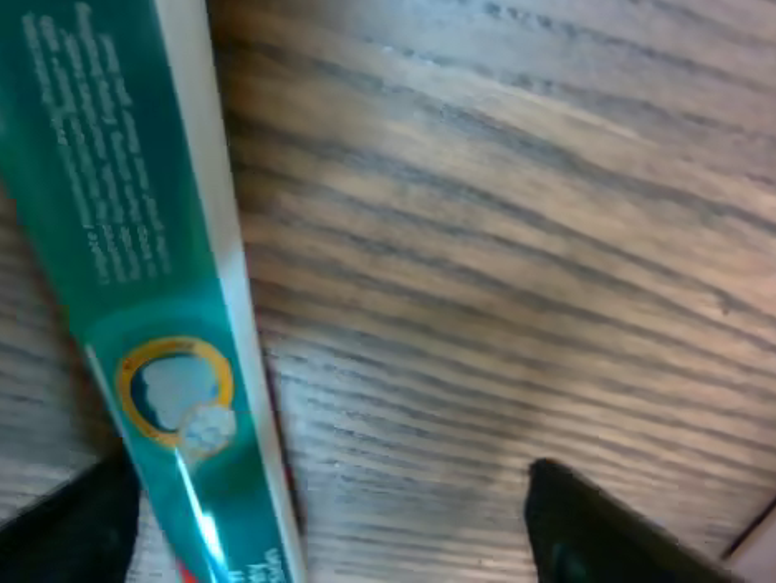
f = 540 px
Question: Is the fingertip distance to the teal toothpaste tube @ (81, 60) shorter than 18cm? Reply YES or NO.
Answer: YES.

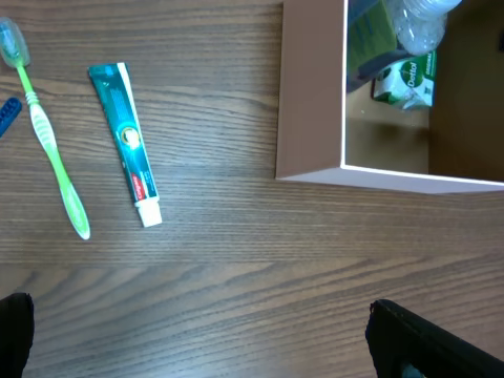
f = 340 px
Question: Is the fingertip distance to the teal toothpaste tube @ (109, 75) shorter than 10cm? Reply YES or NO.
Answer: NO.

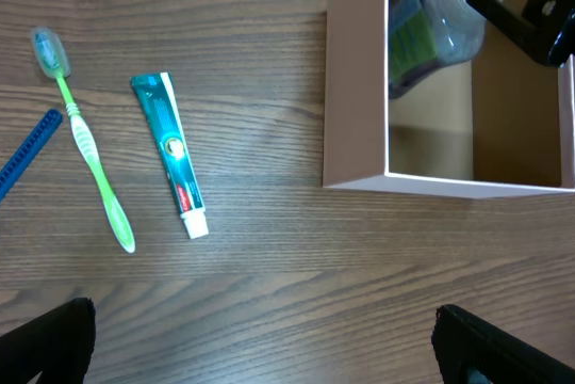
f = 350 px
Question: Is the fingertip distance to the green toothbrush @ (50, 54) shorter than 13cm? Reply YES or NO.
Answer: NO.

